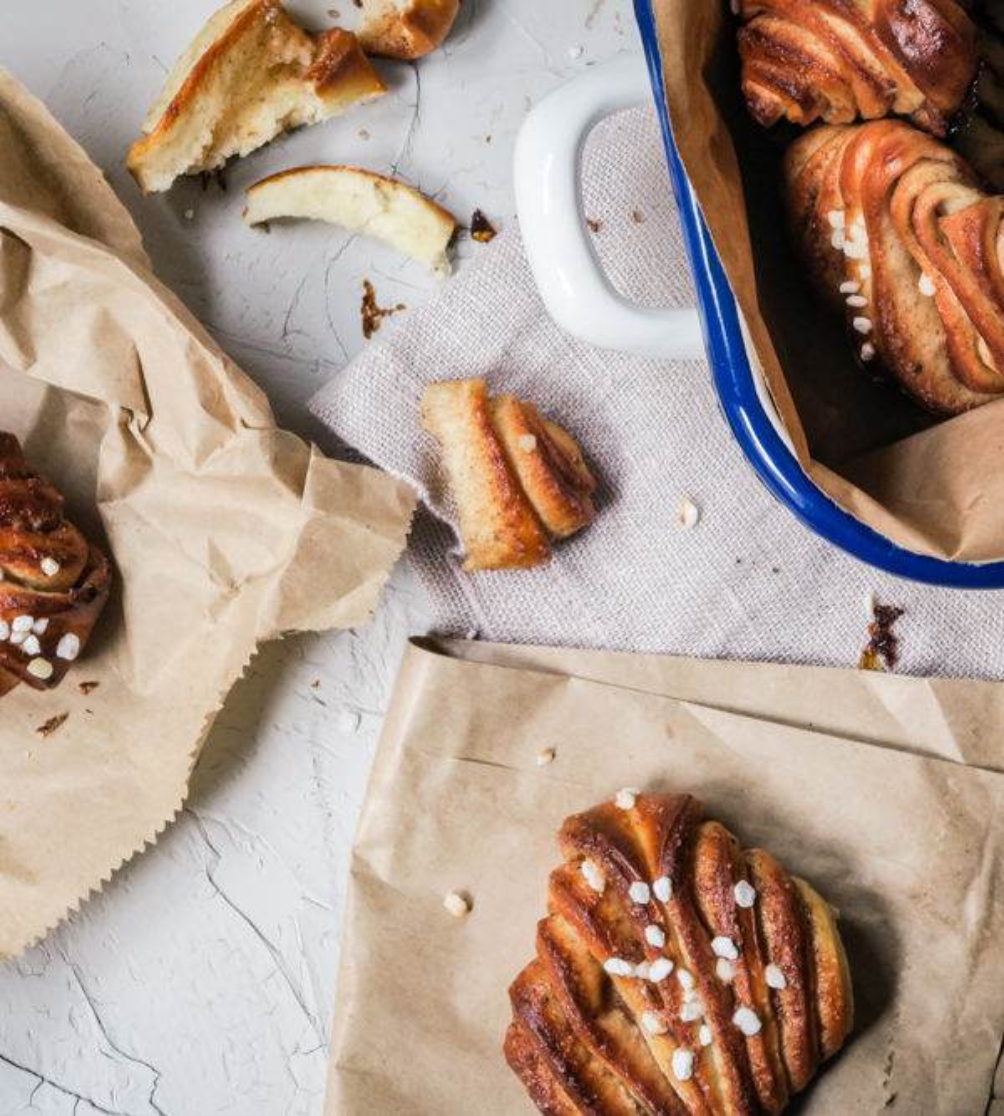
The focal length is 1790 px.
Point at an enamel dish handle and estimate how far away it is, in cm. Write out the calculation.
Pixel: (569, 230)
Edge pixels: (559, 89), (616, 350)
Apparent size = √((616 − 559)² + (350 − 89)²) = 267 px
Real size ≈ 7.4 cm
Distance from the camera = focal length × real size / apparent size = 1790 × 7.4 / 267 = 49.6 cm
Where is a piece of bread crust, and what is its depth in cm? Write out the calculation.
Pixel: (358, 209)
Edge pixels: (251, 186), (454, 231)
Apparent size = √((454 − 251)² + (231 − 186)²) = 208 px
Real size ≈ 6.8 cm
Distance from the camera = focal length × real size / apparent size = 1790 × 6.8 / 208 = 58.5 cm
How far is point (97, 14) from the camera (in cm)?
59.9
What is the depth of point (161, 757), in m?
0.585
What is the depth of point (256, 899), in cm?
60.3
